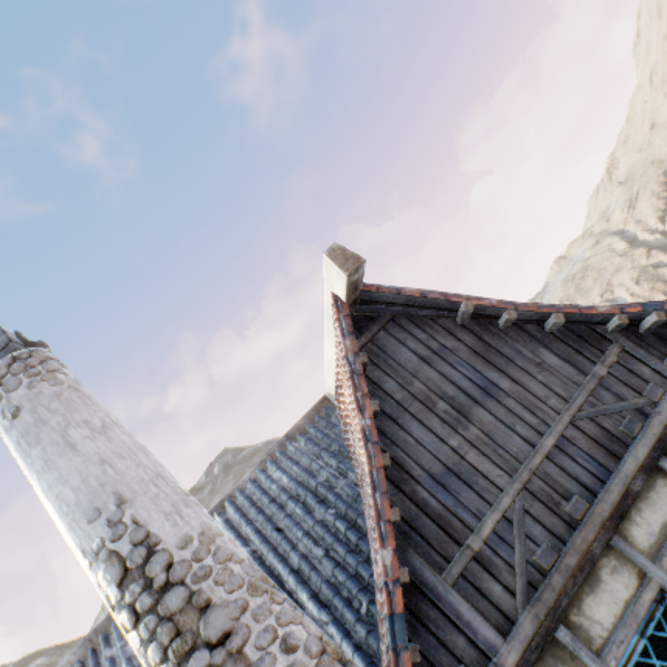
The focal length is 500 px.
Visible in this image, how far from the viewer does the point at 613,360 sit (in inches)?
187

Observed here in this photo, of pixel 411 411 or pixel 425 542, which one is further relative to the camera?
pixel 411 411

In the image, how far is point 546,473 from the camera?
431 cm

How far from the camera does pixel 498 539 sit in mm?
4081

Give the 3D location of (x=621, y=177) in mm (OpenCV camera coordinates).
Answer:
(36382, -19935, 63438)

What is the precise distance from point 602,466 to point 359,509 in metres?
2.62

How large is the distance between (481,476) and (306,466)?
2983 millimetres

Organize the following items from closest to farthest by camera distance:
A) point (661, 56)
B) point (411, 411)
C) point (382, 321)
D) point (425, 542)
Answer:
point (425, 542)
point (411, 411)
point (382, 321)
point (661, 56)

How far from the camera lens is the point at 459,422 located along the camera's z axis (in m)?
4.50

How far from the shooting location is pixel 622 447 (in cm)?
442

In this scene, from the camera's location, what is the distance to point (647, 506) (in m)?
4.37

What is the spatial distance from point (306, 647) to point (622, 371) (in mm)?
3600

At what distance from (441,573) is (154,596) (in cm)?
212

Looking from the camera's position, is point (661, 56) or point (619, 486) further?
point (661, 56)

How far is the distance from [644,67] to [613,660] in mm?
83737

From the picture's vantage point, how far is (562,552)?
13.2 feet

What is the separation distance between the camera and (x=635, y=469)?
4295mm

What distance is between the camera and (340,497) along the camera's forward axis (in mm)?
6046

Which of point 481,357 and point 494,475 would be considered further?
point 481,357

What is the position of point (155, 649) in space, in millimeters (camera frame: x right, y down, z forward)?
(-1212, 2131, 3446)

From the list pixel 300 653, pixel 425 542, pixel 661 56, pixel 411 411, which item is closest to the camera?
pixel 300 653

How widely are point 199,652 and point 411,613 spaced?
5.06ft

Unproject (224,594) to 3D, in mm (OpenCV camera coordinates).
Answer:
(-774, 1820, 3555)
